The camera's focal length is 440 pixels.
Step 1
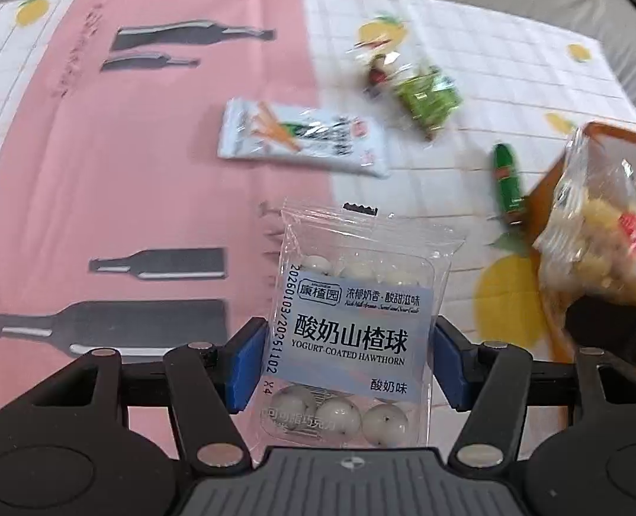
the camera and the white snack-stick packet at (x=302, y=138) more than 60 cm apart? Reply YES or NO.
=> NO
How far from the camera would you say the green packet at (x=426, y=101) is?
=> 36.5 cm
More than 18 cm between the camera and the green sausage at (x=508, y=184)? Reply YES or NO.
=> YES
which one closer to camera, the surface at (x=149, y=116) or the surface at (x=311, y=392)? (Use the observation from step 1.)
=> The surface at (x=311, y=392)
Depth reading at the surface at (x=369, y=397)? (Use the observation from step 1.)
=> 13.4 cm
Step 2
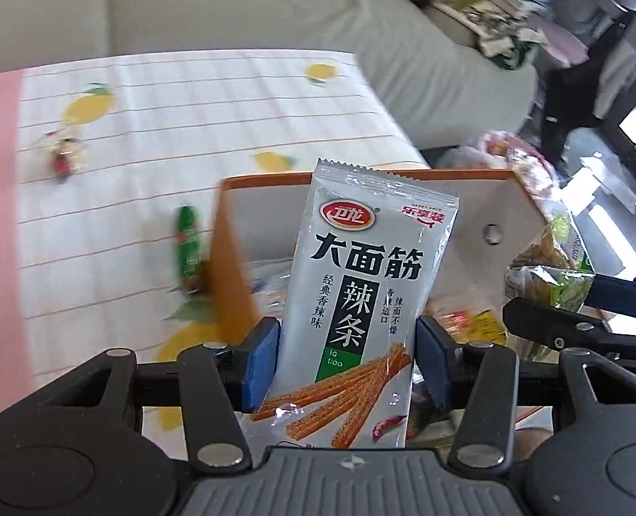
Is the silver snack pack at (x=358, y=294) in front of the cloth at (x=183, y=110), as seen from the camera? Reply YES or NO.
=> YES
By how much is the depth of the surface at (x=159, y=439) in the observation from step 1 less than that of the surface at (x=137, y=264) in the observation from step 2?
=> 11.5 cm
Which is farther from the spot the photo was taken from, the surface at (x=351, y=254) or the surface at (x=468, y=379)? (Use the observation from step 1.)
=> The surface at (x=351, y=254)
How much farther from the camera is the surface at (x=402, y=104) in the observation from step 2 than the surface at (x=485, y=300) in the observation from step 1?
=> 52.5 cm
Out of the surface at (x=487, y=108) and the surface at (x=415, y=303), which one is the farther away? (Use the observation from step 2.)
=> The surface at (x=487, y=108)
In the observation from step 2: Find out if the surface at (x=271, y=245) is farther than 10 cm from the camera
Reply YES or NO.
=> YES
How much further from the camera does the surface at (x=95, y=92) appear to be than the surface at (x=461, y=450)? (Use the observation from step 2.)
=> 38.4 cm
